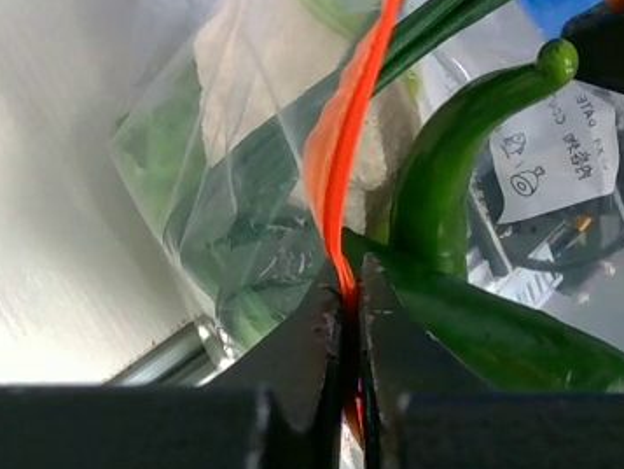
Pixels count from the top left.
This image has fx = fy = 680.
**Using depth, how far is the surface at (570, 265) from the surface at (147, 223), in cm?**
35.6

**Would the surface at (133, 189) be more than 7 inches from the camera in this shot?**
yes

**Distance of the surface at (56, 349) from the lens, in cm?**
31.7

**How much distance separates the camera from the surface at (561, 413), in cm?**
3.4

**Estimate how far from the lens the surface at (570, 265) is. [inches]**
21.2

